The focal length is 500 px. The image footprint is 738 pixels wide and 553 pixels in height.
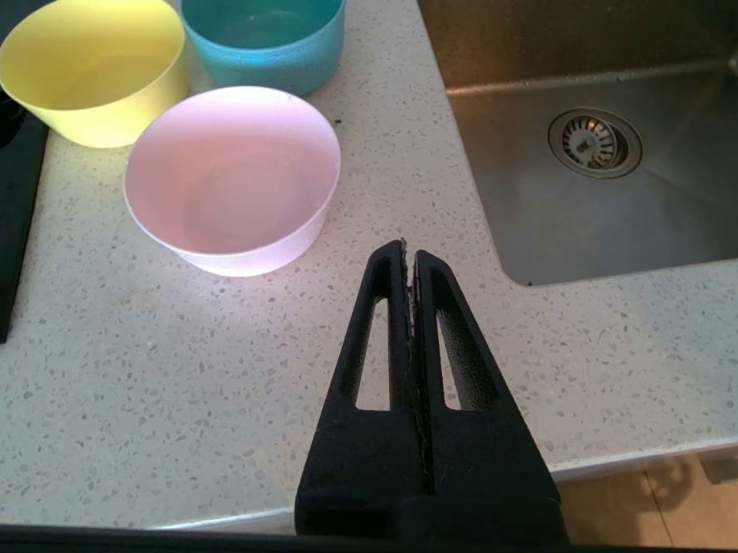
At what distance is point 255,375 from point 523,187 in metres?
0.42

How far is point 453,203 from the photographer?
0.31 m

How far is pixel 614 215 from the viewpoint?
1.834 ft

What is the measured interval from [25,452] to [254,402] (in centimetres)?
11.8

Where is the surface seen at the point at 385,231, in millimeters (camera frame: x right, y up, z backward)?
(10, 27, -303)

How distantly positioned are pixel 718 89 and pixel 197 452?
0.74 m

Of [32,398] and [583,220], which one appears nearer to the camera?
[32,398]

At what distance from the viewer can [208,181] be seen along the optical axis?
0.31m

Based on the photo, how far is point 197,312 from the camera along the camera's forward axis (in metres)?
0.28

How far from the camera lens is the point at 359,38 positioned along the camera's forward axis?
377 millimetres

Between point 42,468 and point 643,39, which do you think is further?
point 643,39

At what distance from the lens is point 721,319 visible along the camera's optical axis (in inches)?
11.07

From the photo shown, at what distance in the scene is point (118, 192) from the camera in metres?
0.32

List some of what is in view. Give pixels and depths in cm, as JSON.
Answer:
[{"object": "pink bowl", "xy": [232, 175], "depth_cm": 31.1}]

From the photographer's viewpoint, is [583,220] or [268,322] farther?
[583,220]

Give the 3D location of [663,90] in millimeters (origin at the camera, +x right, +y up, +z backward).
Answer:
(376, 238, -650)

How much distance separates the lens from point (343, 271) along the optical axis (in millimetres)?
293

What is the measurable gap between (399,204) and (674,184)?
0.43 metres
